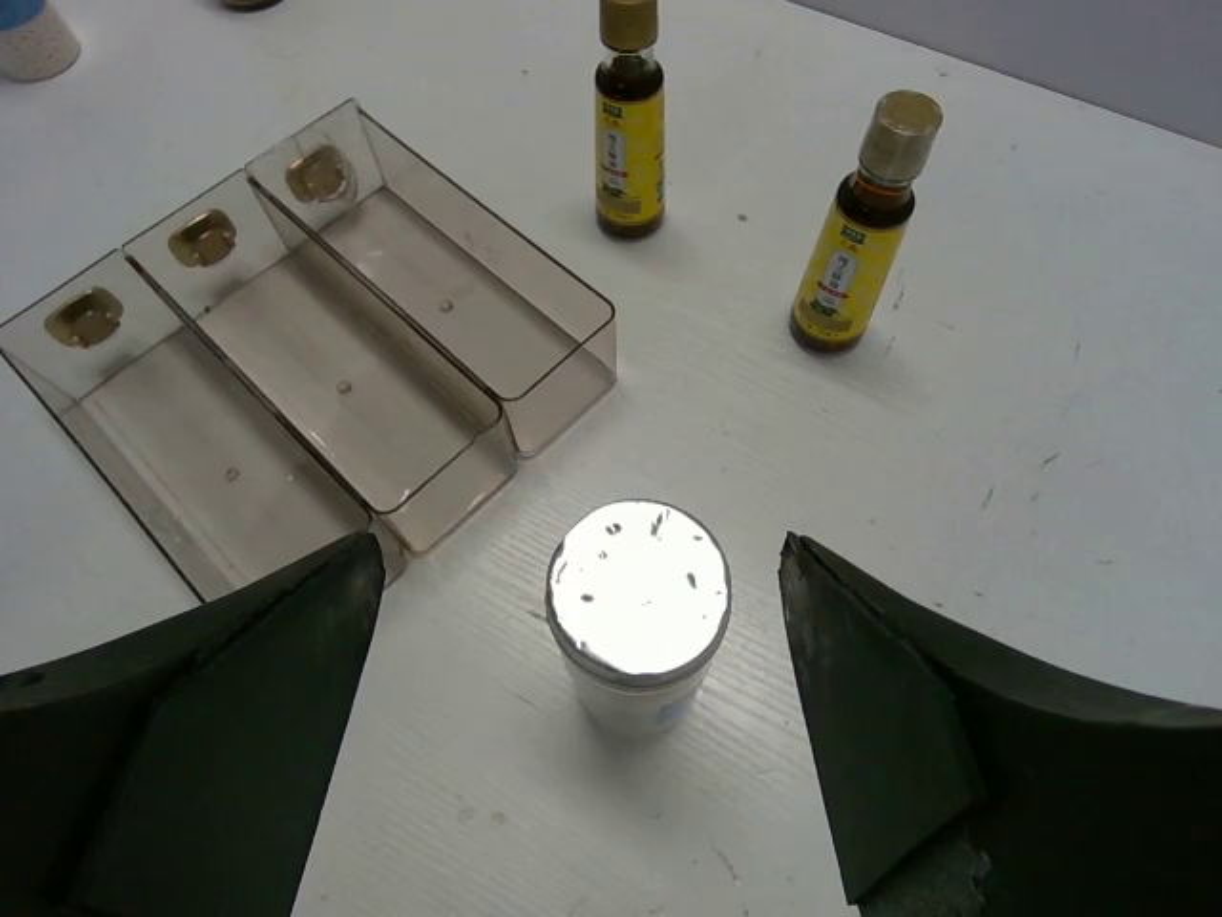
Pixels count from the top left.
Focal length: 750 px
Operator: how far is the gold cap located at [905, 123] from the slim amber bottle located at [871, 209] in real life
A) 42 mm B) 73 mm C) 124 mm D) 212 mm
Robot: A
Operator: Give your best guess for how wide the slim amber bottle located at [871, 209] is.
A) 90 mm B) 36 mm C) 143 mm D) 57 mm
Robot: B
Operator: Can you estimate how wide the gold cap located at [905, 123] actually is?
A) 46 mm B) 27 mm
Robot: B
